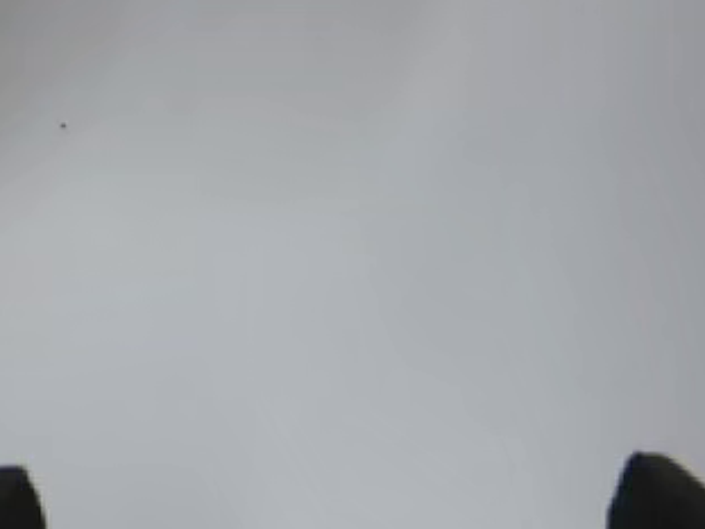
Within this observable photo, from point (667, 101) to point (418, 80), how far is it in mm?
68

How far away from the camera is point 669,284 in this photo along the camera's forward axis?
1.019 feet

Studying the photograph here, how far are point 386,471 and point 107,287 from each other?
92 millimetres

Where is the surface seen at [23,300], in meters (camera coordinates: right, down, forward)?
(-0.088, 0.010, 0.299)

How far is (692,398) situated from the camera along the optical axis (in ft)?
1.03

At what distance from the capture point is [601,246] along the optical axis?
0.31 meters

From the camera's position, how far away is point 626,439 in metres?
0.31

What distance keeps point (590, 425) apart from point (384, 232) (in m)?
0.08

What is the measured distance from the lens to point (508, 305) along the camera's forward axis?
0.31 m

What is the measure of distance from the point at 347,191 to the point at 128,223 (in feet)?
0.20

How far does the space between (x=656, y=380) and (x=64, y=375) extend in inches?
6.47

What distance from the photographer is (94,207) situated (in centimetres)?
29.8

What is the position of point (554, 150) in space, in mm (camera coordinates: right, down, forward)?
(55, -31, 305)

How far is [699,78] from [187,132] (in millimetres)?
139

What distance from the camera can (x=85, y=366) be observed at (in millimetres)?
302

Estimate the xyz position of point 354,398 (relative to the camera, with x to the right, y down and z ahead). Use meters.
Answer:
(0.001, 0.037, 0.307)

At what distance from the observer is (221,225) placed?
0.986ft

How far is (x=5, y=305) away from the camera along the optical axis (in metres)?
0.30
